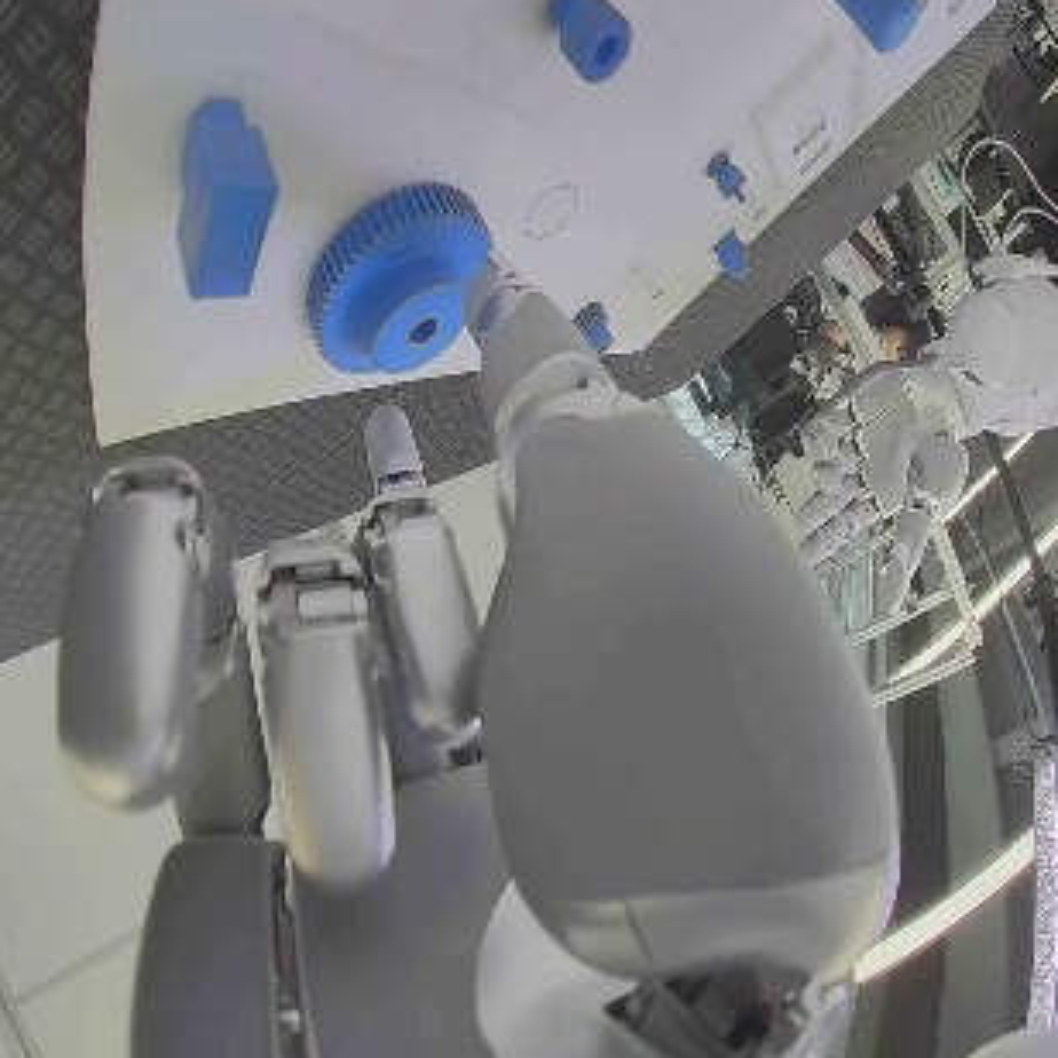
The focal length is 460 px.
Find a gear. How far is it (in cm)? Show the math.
Pixel: (400, 273)
Opposite edges: (322, 357), (473, 206)
Apparent size = √((473 − 322)² + (357 − 206)²) = 214 px
Actual size ≈ 5.6 cm
Depth = focal length × actual size ÷ apparent size = 460 × 5.6 ÷ 214 = 12.0 cm
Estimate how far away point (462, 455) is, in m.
0.35
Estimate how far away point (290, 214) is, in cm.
9.5
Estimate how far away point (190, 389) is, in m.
0.12
